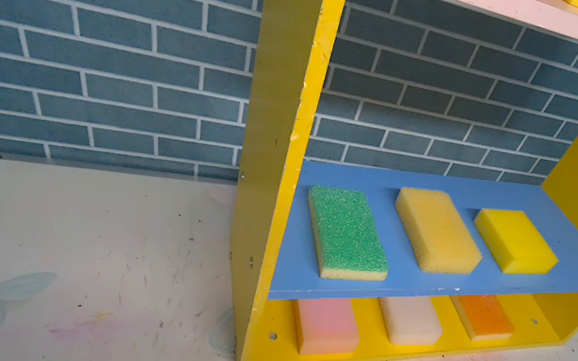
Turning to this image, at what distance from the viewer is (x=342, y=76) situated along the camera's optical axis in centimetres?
62.6

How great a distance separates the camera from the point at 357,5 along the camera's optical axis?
56.7cm

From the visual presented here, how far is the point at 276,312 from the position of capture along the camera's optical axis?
504mm

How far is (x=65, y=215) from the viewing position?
583 mm

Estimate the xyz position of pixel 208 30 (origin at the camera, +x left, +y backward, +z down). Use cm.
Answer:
(10.3, -58.1, -18.5)

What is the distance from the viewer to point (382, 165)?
2.405 ft

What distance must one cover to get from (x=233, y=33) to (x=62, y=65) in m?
0.229

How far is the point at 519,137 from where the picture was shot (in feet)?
2.355

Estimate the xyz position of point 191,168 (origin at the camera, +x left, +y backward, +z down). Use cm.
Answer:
(15.8, -70.8, -1.4)

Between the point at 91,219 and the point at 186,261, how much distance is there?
142mm

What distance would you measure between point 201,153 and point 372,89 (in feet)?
0.976

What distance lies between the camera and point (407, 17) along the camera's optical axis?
57.9 centimetres

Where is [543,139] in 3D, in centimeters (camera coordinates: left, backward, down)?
(-50.2, -72.5, -7.4)

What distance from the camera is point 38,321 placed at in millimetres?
463

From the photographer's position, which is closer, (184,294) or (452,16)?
(184,294)

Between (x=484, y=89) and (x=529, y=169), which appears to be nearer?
(x=484, y=89)

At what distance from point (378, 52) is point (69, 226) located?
1.593ft

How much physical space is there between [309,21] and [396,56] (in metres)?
0.411

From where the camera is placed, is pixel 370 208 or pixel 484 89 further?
pixel 484 89

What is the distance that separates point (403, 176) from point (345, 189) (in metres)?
0.128

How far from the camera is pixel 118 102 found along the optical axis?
63.5 centimetres

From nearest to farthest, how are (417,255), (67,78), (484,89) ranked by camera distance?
(417,255), (67,78), (484,89)

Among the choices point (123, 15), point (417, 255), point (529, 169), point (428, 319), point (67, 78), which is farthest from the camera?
point (529, 169)
